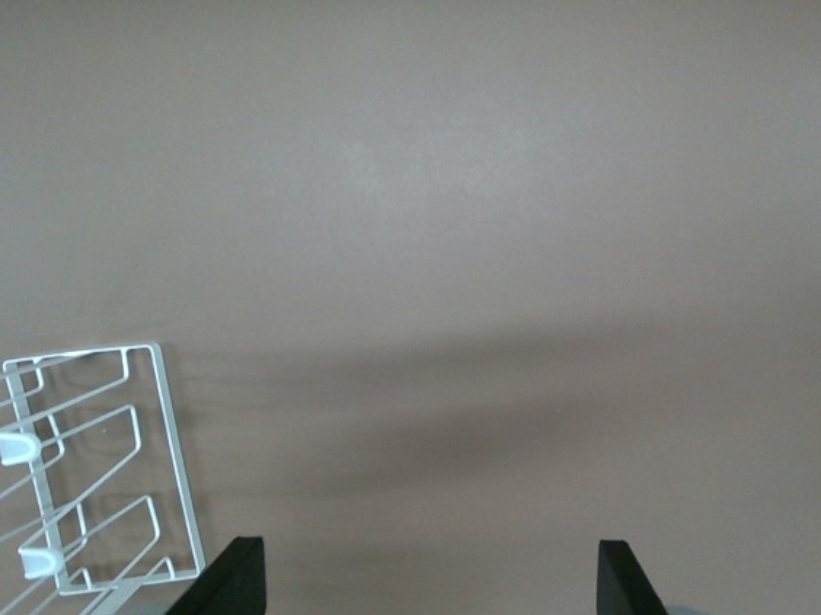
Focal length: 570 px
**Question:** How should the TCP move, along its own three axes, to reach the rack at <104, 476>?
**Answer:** The gripper should go 303 millimetres left, 86 millimetres down and 307 millimetres forward.

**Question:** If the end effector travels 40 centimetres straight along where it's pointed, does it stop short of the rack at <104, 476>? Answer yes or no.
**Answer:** No.

